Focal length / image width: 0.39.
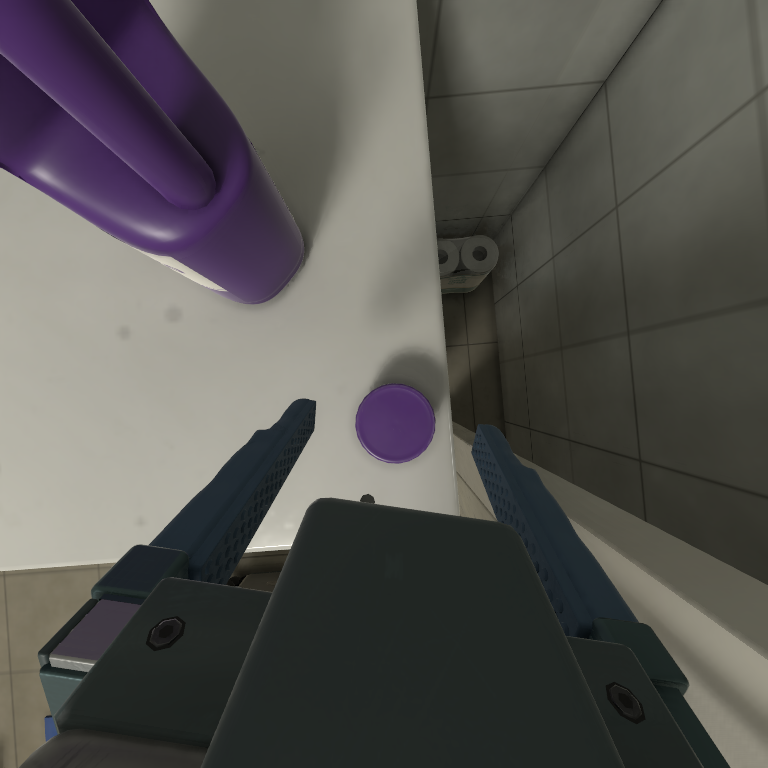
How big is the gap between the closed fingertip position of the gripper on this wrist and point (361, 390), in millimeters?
107

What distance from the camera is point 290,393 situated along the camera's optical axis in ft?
0.889

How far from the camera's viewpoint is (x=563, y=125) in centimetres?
60.6

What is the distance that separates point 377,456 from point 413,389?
0.053 metres

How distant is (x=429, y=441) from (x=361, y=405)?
5.4cm

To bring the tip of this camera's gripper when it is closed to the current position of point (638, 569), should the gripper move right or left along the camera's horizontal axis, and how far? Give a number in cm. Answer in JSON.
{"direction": "right", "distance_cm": 14.1}

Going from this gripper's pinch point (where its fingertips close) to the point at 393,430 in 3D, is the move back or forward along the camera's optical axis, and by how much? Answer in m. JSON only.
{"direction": "forward", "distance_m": 0.062}

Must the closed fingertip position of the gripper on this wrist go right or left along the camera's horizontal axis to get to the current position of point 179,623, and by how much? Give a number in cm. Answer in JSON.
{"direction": "left", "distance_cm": 3.6}

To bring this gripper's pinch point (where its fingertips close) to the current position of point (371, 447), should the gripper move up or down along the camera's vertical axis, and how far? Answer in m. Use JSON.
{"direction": "down", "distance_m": 0.023}

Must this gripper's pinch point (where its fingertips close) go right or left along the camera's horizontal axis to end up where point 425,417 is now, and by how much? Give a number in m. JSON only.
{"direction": "right", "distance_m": 0.023}

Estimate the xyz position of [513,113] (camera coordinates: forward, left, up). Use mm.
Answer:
(569, -224, 468)

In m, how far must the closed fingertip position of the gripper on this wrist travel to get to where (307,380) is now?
0.127

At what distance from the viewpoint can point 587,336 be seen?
62.0 centimetres

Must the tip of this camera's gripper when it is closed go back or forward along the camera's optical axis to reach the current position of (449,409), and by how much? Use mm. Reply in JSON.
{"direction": "forward", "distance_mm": 103}

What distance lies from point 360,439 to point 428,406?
0.053m

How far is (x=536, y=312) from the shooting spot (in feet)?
2.681

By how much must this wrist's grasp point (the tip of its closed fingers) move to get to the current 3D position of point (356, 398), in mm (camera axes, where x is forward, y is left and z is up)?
(103, 28, 10)

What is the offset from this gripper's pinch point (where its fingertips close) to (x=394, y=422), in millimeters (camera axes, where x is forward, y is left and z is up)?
(63, -2, -5)

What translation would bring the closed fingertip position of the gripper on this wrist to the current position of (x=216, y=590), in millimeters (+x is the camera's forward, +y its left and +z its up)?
(-112, 34, -13)

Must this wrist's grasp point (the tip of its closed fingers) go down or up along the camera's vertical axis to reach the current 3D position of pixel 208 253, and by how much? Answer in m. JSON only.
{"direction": "up", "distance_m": 0.091}
